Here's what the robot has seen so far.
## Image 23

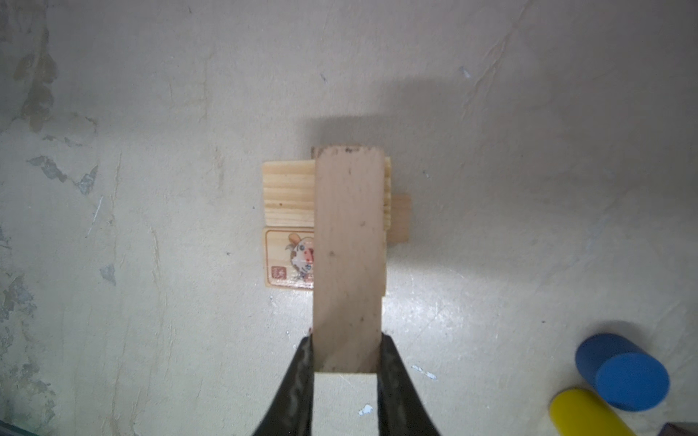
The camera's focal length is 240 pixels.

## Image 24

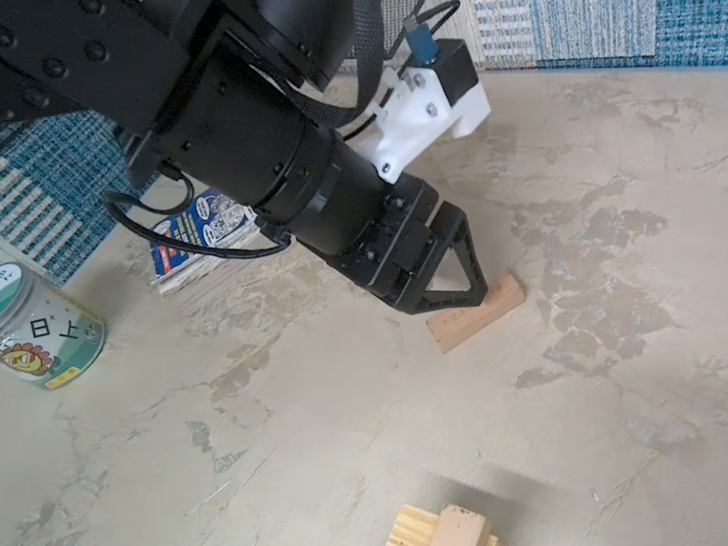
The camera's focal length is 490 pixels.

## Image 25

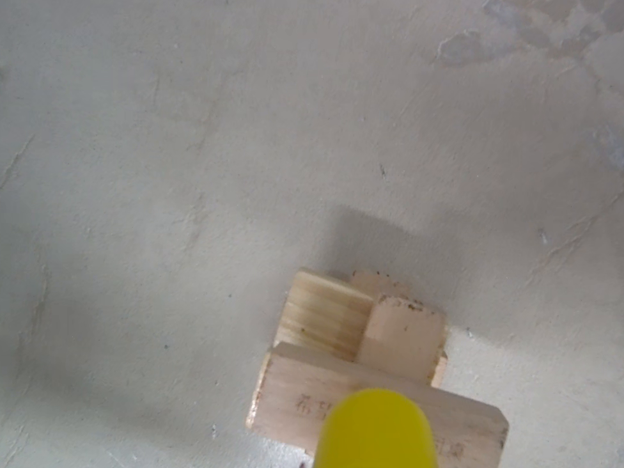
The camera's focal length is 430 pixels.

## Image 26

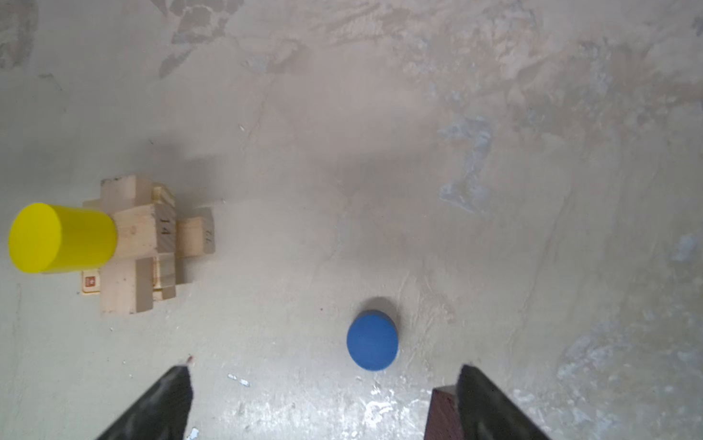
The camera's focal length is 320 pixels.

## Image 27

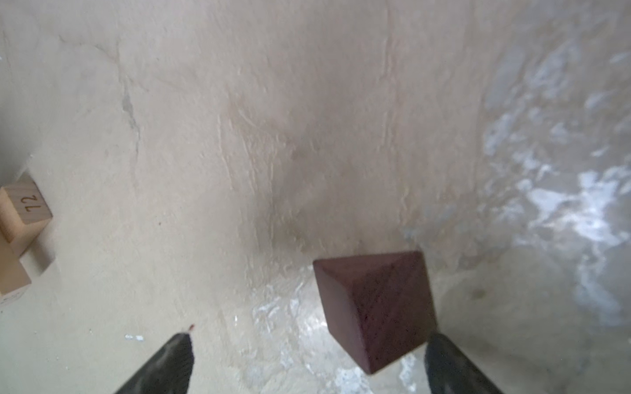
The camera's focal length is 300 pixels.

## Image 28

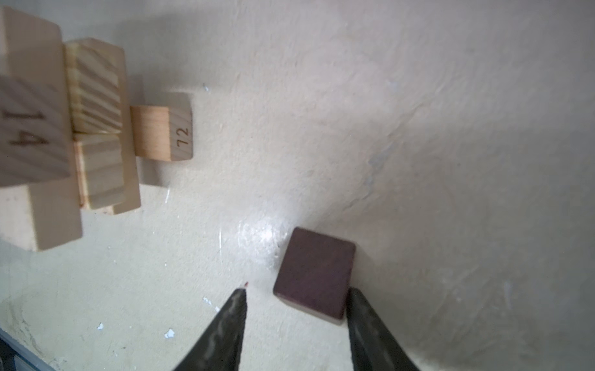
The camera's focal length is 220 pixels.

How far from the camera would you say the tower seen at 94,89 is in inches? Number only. 3.2
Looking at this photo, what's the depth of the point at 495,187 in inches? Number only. 3.0
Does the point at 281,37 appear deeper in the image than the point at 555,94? yep
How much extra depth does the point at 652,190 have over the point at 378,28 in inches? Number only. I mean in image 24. 5.0
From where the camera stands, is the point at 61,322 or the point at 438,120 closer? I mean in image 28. point at 438,120
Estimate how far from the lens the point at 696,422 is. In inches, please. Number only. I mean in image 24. 10.1
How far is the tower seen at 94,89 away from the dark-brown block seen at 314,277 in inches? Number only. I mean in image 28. 4.4
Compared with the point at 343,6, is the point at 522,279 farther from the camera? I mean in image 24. yep
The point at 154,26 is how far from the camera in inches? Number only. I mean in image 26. 10.0
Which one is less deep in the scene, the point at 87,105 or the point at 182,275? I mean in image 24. point at 87,105
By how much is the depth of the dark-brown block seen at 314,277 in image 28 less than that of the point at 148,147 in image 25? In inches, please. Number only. 4.7
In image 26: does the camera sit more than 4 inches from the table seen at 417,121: yep
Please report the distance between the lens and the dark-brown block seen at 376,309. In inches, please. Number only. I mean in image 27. 3.7
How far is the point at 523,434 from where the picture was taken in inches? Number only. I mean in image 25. 7.3
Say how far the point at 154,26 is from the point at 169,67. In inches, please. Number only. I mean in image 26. 1.6
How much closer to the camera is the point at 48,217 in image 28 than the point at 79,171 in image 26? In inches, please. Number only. 6.9
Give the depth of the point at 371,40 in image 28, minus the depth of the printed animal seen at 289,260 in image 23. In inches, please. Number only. -1.4
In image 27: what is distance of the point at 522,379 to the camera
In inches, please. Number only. 3.8
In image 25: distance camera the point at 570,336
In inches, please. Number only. 7.1
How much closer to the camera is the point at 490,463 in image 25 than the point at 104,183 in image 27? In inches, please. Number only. 1.2
